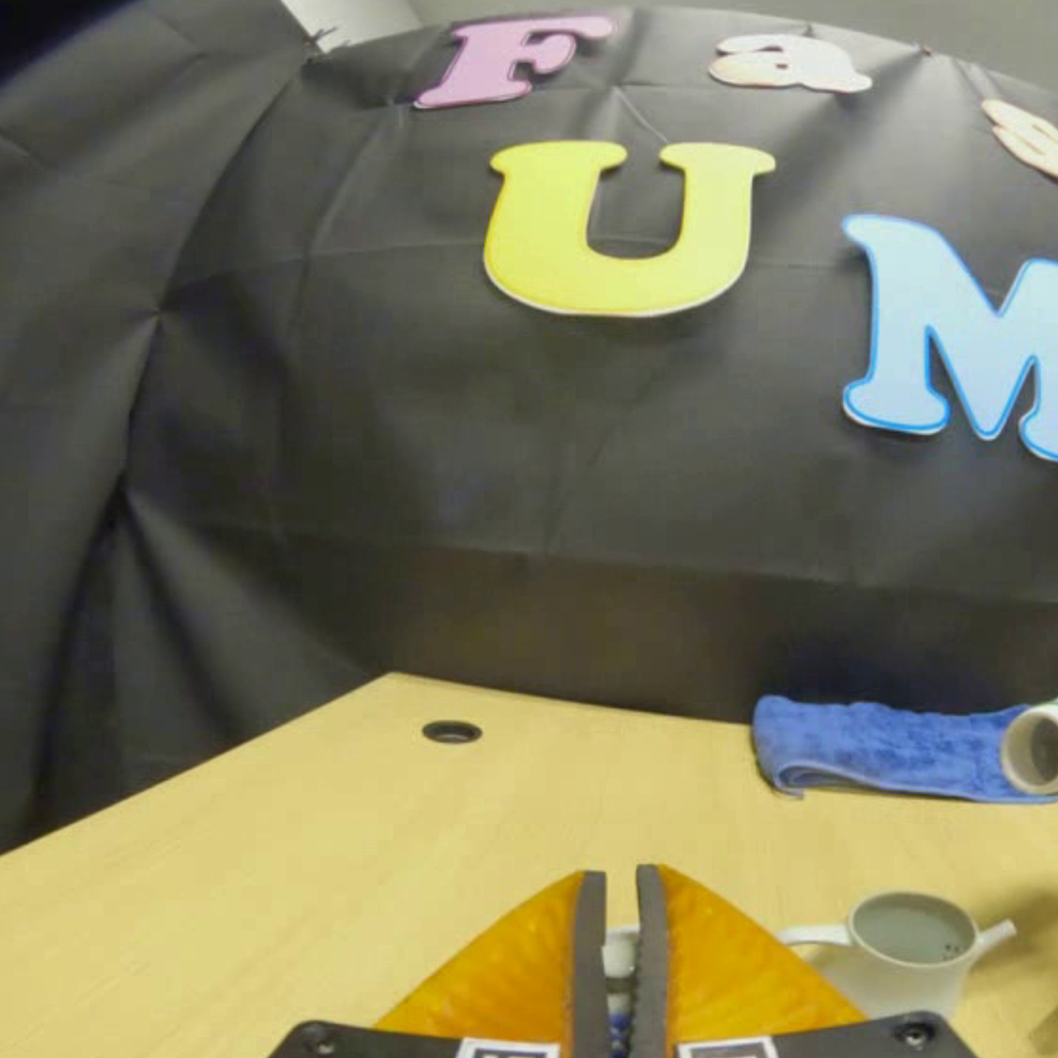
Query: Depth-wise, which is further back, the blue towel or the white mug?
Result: the blue towel
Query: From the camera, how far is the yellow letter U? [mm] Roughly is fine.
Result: approx. 613 mm
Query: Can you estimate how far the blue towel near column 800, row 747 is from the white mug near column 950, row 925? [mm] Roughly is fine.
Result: approx. 340 mm
